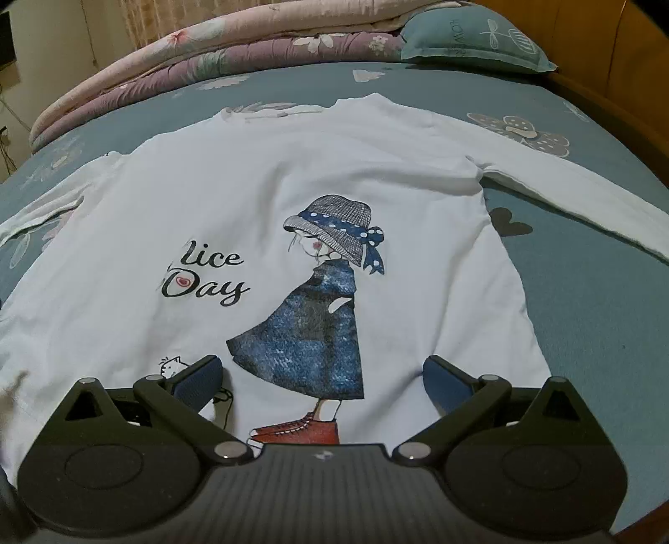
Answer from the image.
Input: Distance, pixel (x=144, y=283) to pixel (x=290, y=440), in m?
Output: about 0.134 m
Input: Please compute the straight-line distance between pixel (x=407, y=169) and pixel (x=155, y=156). I need it in m.
Output: about 0.303 m
Input: Is pixel (x=566, y=315) more remote from the camera than pixel (x=290, y=440)?
Output: yes
Input: Is pixel (x=493, y=347) at less than 0.3 m from the camera?
Output: yes
Input: Give me the direct distance from pixel (x=493, y=347) to pixel (x=566, y=315). I need it in m.
Output: about 0.055 m
Input: Is pixel (x=155, y=156) located more distant from the camera compared to pixel (x=407, y=169)?
Output: yes
Input: Which has the larger distance to the camera, pixel (x=295, y=362) or pixel (x=144, y=283)?
Output: pixel (x=144, y=283)
